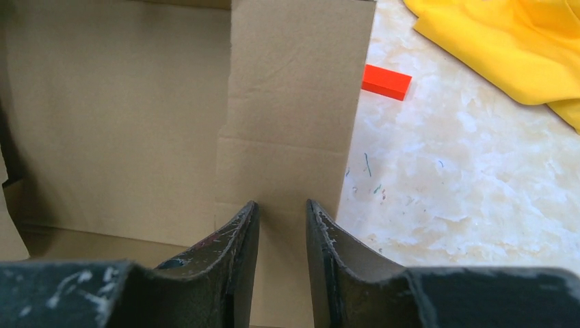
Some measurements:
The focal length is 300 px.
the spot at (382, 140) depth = 11.2 in
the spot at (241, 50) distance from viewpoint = 5.0 in
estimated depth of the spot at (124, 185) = 8.3 in
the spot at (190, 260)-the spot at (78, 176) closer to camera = the spot at (190, 260)
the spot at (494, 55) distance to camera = 11.3 in
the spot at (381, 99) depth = 12.1 in
